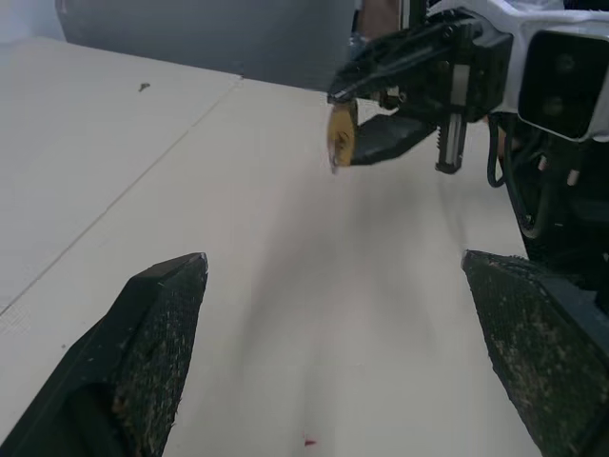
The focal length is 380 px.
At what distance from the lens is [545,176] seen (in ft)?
0.651

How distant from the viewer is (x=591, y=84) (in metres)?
0.157

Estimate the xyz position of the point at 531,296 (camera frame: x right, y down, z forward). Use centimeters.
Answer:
(4.3, 1.3, 7.1)

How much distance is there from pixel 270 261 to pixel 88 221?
15.7 cm

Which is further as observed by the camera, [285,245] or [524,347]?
[285,245]

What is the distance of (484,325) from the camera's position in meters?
0.090

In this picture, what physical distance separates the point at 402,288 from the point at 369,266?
3.1 centimetres

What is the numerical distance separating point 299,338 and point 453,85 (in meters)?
0.175

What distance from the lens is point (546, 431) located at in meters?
0.068

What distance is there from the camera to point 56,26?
0.679m

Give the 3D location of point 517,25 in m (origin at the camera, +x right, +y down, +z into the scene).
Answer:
(0.098, -0.095, 0.171)

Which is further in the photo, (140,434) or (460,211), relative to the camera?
(460,211)

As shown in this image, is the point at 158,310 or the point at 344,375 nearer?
the point at 158,310

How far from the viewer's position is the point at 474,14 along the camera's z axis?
18.2 centimetres

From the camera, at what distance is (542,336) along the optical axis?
0.224 feet

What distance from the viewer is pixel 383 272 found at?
300mm

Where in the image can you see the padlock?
(340, 133)

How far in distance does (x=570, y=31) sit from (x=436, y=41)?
5.4 cm
